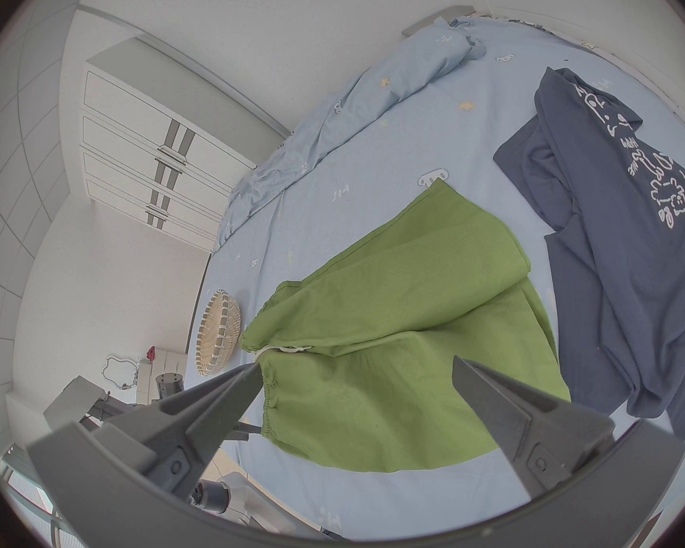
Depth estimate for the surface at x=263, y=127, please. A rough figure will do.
1341 mm
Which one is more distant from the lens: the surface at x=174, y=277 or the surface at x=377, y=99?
the surface at x=174, y=277
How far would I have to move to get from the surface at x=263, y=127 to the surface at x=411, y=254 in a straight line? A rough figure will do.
1734 mm
